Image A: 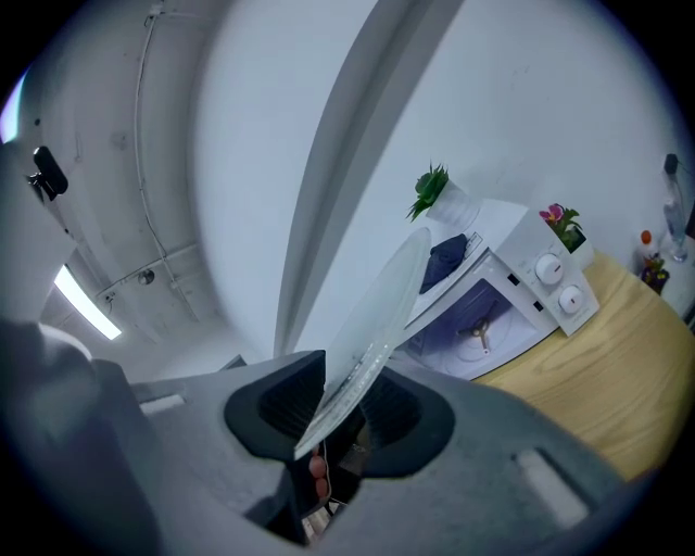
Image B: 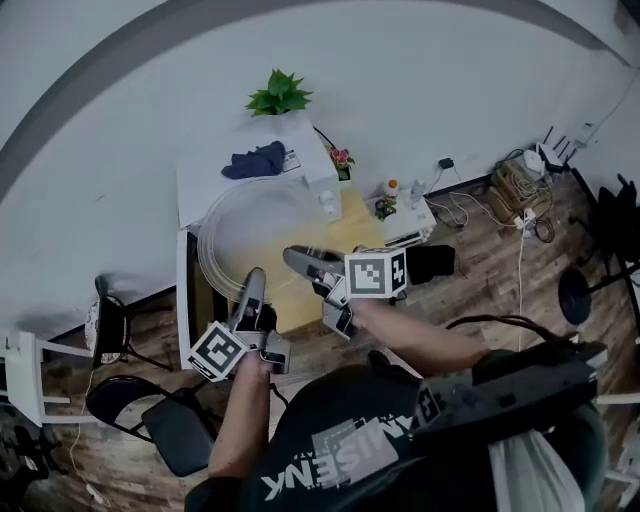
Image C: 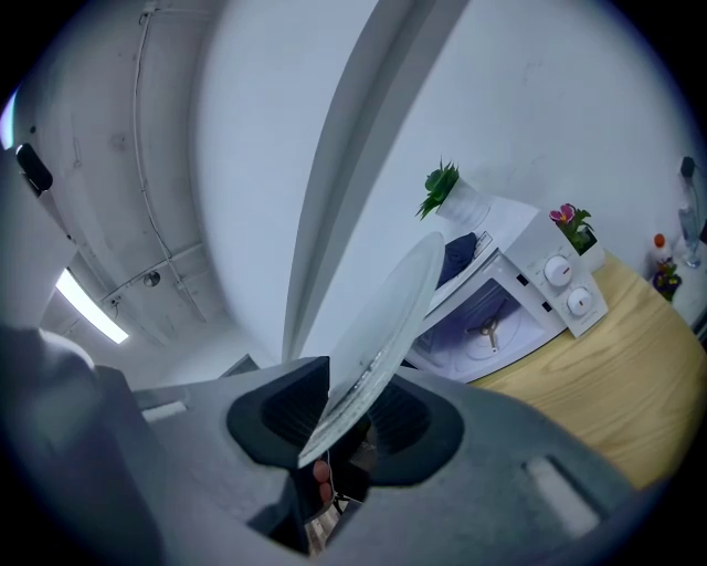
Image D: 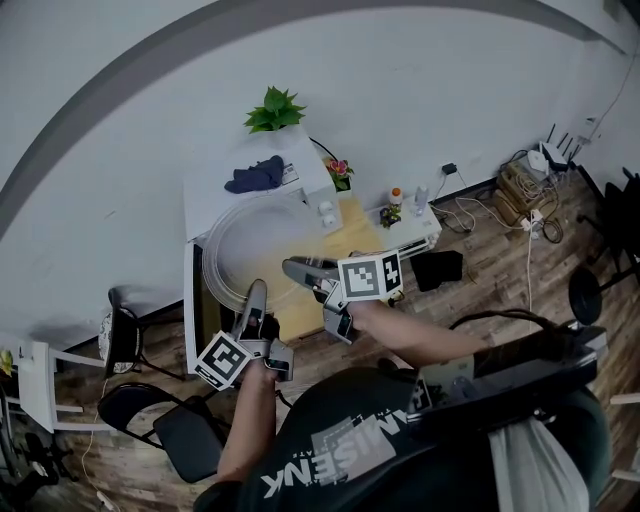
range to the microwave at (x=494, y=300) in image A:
378 millimetres
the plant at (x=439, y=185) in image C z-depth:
288 millimetres
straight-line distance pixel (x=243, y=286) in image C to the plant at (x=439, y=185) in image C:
1627 millimetres
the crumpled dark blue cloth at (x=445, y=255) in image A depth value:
258 millimetres
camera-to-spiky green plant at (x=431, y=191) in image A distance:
299 millimetres
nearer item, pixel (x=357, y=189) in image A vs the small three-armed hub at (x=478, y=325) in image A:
the small three-armed hub at (x=478, y=325) in image A
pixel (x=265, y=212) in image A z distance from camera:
661 millimetres
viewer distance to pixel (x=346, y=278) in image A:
797 millimetres
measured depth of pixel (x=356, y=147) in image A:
497 millimetres
